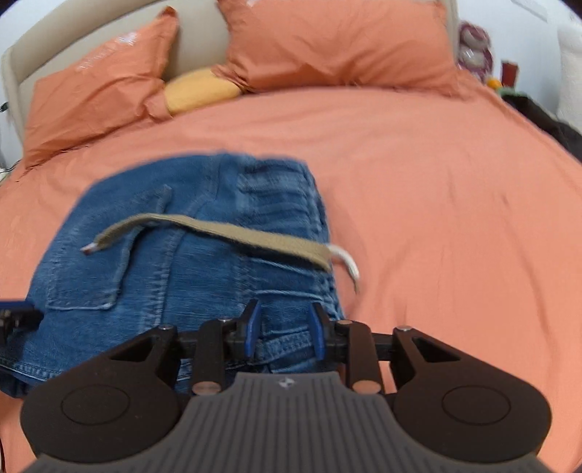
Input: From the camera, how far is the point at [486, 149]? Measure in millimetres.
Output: Roughly 358mm.
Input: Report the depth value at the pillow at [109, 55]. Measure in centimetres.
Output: Roughly 44.7cm.
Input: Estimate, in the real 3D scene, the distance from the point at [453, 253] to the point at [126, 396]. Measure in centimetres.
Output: Roughly 26.0cm.
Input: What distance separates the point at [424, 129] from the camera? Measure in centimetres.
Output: Roughly 40.3cm.
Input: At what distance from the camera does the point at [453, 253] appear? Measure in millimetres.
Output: Roughly 222mm.
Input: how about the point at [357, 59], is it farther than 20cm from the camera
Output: Yes.
